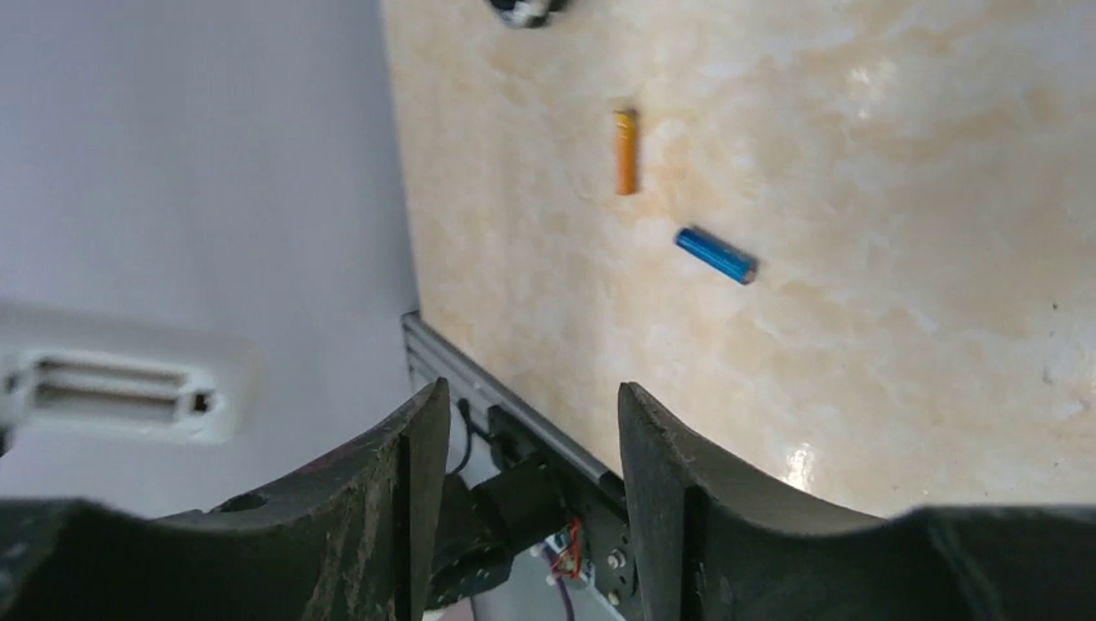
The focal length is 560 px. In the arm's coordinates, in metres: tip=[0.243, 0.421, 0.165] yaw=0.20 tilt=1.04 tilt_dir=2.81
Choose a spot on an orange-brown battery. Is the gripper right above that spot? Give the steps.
Orange-brown battery: at (626, 115)
Going straight down, the gripper lands at: (835, 282)
Offset right in the image ≈ -0.118 m
Offset up in the image ≈ 0.057 m
Image right, in the arm's axes = (cos(yaw), sin(yaw)) = (cos(0.20), sin(0.20)) = (0.980, 0.199)
Image up, in the arm's axes = (-sin(yaw), cos(yaw)) = (-0.199, 0.980)
Move = offset right * image right + offset up * image up = -0.118 * (0.980, 0.199) + 0.057 * (-0.199, 0.980) = (-0.127, 0.032) m
New position = tip + move = (0.243, 0.421) + (-0.127, 0.032) = (0.116, 0.453) m
Length of the move = sqrt((-0.127)^2 + 0.032^2) = 0.131 m
Lined up (within 0.02 m)? 0.131 >= 0.02, so no
